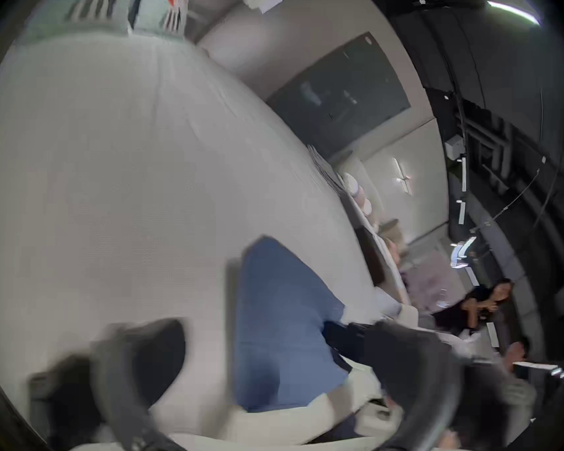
Input: distance camera the spot at pixel (167, 205)
Give it in millimetres. Format: JSON
Output: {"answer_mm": 169}
Input: How far is the spot at pixel (237, 175) from where the picture was taken? Give it in millimetres. Format: JSON
Output: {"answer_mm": 311}
Input: What depth does the camera see the spot at pixel (422, 281) at? Give it in millimetres. Format: JSON
Output: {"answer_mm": 5363}
Input: Depth estimate for the spot at pixel (225, 353), please. Give it in millimetres. Format: JSON
Output: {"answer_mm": 135}
